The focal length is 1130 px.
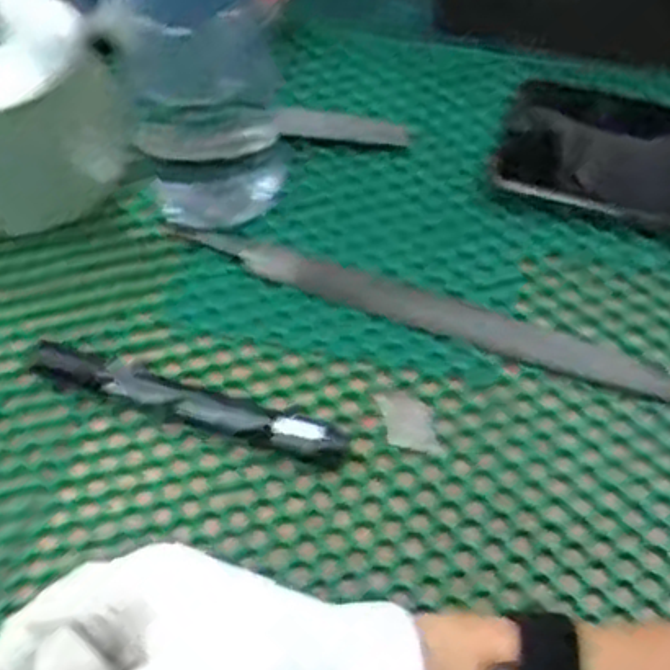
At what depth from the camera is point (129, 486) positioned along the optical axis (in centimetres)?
47.6

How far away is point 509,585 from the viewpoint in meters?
0.44

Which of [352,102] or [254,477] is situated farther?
[352,102]

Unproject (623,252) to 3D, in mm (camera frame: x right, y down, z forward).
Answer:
(135, -38, 538)

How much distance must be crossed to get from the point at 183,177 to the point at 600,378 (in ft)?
0.72

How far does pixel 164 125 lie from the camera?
54.3 centimetres

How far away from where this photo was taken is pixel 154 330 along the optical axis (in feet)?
1.70

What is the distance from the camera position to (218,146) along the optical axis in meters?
0.55

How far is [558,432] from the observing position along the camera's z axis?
1.587 feet

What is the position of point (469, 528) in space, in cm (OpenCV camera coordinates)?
(5.5, 7.9, 46.0)

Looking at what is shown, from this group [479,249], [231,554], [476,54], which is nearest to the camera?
[231,554]

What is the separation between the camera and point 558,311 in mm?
523

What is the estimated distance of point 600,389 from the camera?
49.5 centimetres

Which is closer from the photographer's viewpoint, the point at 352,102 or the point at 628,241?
the point at 628,241

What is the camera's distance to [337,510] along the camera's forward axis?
0.47 metres

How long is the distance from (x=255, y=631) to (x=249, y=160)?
28.6 centimetres

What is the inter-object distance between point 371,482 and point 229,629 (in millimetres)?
157

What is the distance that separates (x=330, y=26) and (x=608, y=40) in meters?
0.15

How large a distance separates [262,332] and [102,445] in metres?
0.09

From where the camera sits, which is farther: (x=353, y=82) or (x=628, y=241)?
(x=353, y=82)

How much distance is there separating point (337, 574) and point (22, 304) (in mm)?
201

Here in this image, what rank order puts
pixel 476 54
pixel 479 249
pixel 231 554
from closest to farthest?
pixel 231 554
pixel 479 249
pixel 476 54

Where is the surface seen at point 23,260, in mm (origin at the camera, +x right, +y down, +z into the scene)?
(-149, -35, 541)
